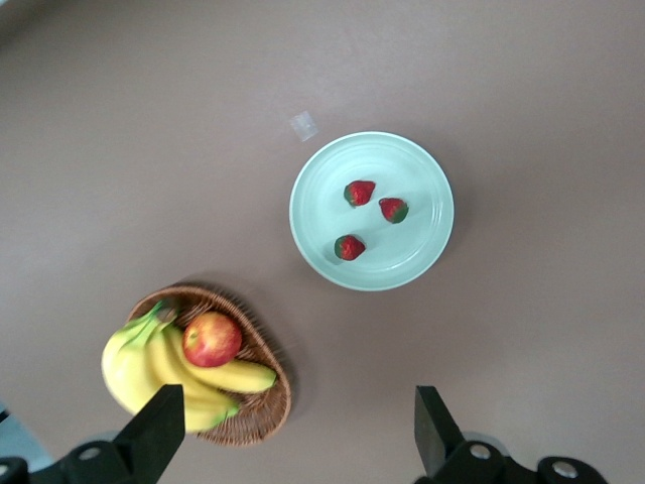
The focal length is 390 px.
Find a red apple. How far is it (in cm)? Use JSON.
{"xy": [211, 338], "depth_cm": 50.1}
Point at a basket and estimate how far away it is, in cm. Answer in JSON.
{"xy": [252, 404], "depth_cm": 60.1}
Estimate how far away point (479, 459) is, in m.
0.100
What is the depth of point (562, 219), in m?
0.474
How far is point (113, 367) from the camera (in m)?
0.484
